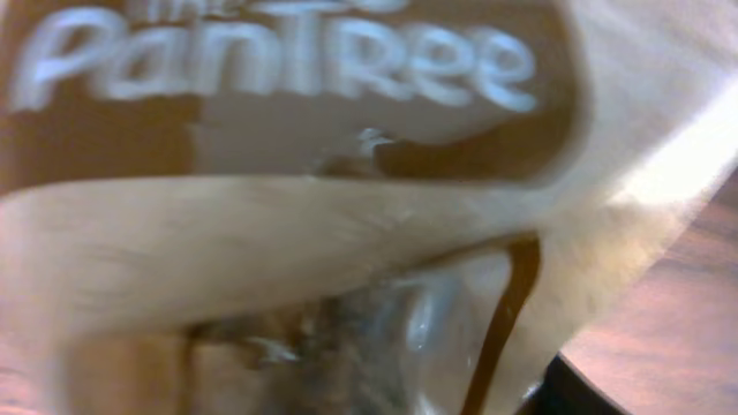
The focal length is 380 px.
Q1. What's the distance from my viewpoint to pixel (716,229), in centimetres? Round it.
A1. 9 centimetres

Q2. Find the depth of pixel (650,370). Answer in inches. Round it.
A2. 4 inches

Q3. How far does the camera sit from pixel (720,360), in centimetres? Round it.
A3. 11 centimetres

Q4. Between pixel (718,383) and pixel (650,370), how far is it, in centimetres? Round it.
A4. 2 centimetres

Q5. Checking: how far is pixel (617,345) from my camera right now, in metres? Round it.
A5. 0.11 metres

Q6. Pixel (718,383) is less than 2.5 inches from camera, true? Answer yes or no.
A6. no

